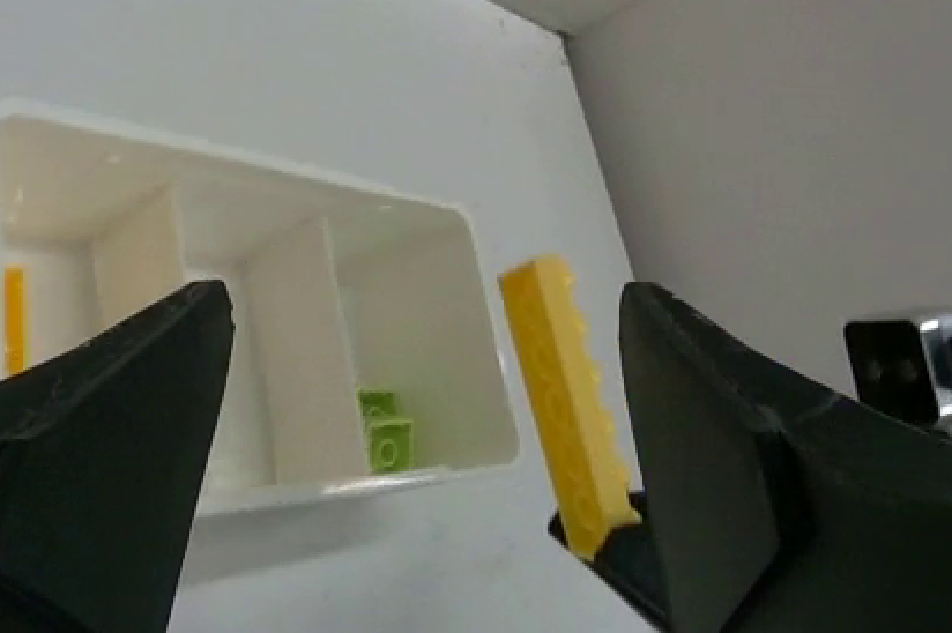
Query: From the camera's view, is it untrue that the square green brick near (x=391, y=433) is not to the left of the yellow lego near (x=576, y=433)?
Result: yes
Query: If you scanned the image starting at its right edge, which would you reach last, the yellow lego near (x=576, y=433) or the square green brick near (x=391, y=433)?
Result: the square green brick
